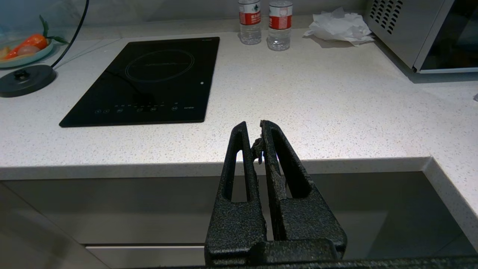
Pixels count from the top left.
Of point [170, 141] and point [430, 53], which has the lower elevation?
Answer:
It's point [170, 141].
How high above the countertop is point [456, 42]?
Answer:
Its height is 0.095 m.
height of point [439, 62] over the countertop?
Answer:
Its height is 0.052 m.
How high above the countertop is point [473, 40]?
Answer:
Its height is 0.097 m.
